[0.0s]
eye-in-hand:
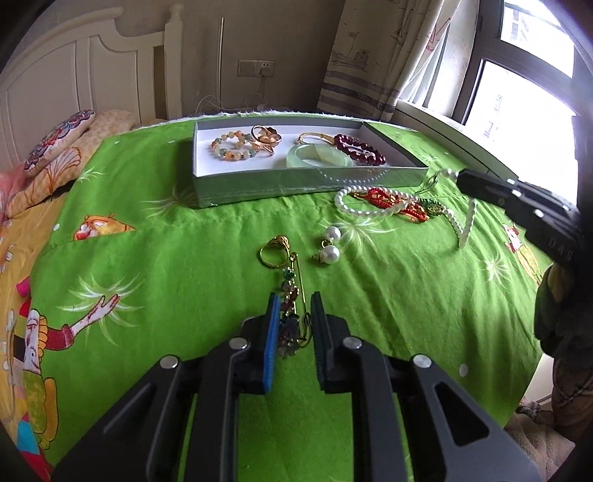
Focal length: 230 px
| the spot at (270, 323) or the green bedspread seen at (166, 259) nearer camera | the spot at (270, 323) |
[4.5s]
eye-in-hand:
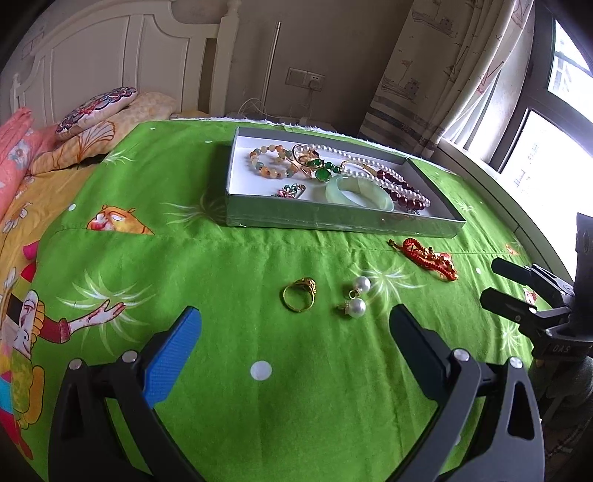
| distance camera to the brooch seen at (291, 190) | 0.226 m |
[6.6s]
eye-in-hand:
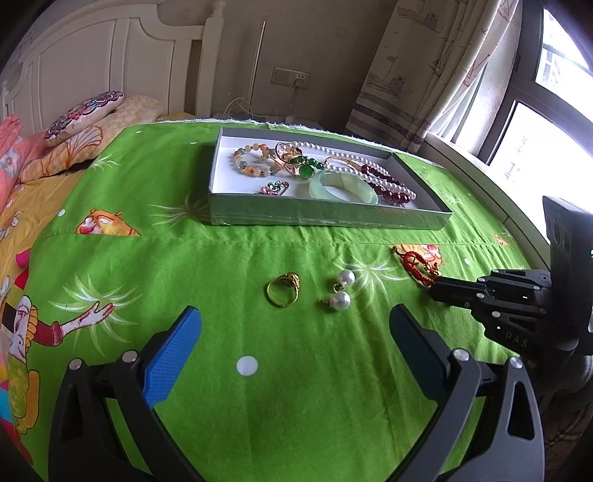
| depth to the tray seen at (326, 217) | 0.205 m |
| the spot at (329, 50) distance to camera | 0.765 m |
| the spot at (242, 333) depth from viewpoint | 0.129 m |
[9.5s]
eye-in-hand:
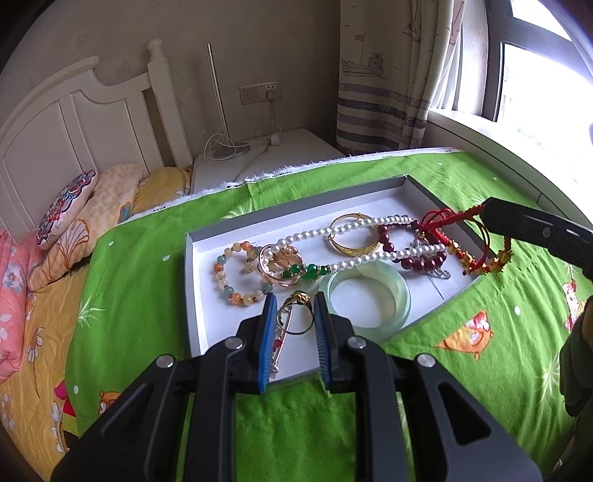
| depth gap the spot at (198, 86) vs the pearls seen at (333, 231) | 0.452 m |
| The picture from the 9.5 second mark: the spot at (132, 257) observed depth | 0.249 m |
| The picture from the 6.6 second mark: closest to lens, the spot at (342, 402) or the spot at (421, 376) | the spot at (421, 376) |
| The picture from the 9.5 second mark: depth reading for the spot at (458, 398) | 0.043 m |
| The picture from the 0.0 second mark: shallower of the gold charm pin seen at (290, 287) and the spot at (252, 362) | the spot at (252, 362) |
